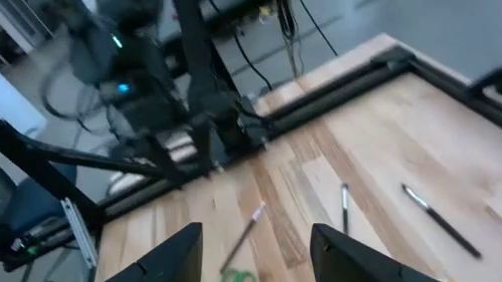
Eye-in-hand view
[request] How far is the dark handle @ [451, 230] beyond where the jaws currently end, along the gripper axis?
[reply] The dark handle @ [451, 230] is 251 millimetres ahead.
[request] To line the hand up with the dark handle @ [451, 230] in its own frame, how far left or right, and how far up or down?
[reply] Move the gripper 264 millimetres right and 140 millimetres down.
